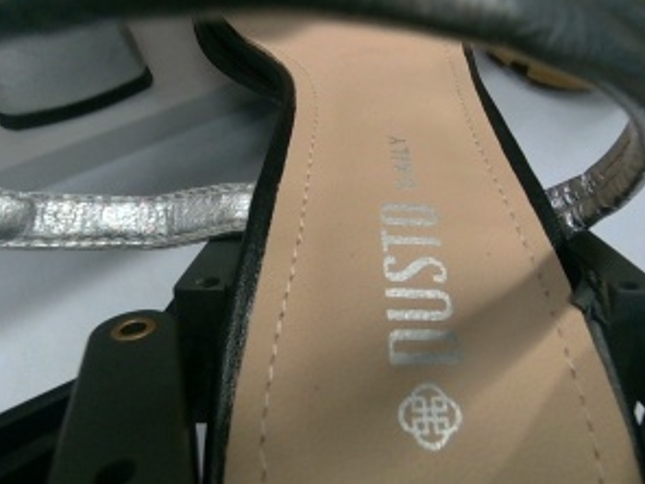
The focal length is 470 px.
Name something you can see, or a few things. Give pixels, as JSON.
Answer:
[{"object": "tan insole", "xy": [397, 260]}]

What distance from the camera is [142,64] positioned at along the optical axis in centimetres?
17.9

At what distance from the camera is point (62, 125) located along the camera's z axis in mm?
167

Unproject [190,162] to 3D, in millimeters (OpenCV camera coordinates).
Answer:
(-47, -28, 175)

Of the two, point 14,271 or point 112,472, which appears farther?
point 14,271

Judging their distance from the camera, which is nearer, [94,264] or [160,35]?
[94,264]

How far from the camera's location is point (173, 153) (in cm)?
17.7

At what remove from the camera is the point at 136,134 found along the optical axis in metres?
0.173

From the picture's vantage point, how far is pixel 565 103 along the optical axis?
8.56 inches

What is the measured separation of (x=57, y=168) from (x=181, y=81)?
0.054m

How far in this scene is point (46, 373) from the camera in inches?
5.21

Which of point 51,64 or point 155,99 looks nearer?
point 51,64

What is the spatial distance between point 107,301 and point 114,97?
7.5 centimetres

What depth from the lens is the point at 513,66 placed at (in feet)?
0.733

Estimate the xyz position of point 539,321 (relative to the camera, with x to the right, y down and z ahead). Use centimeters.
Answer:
(3.3, 1.2, 6.8)

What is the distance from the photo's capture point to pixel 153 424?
55 mm

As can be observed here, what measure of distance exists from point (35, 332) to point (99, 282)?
21 millimetres

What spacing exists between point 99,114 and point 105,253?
5.2 cm
